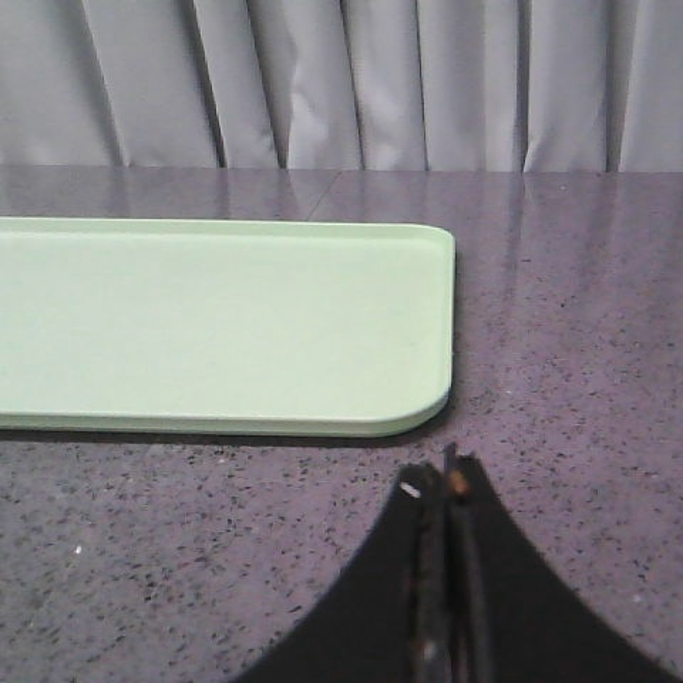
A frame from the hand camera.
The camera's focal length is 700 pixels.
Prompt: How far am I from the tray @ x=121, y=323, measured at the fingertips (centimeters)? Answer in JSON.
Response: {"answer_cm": 31.4}

